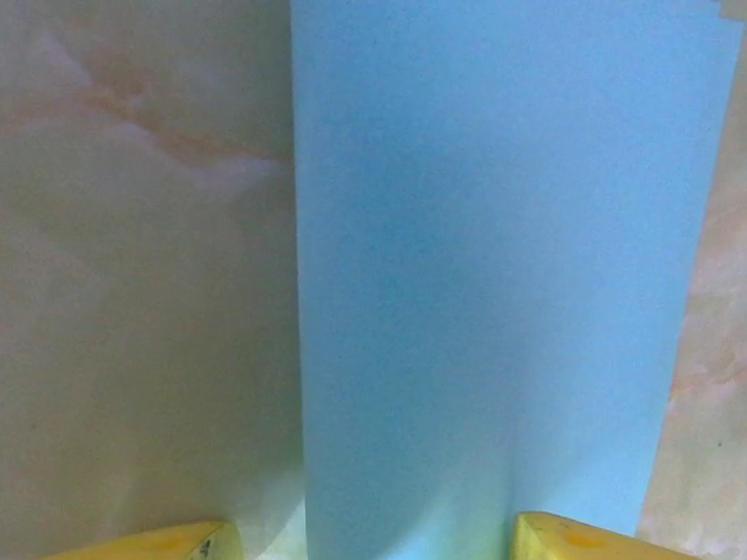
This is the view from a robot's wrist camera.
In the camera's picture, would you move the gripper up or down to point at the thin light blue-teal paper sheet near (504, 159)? Nudge it up.
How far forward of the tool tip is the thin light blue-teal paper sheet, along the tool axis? Approximately 1.7 cm.
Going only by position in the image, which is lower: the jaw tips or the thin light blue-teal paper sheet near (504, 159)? In the image, the jaw tips appear lower than the thin light blue-teal paper sheet near (504, 159).
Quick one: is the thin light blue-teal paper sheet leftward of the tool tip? nope
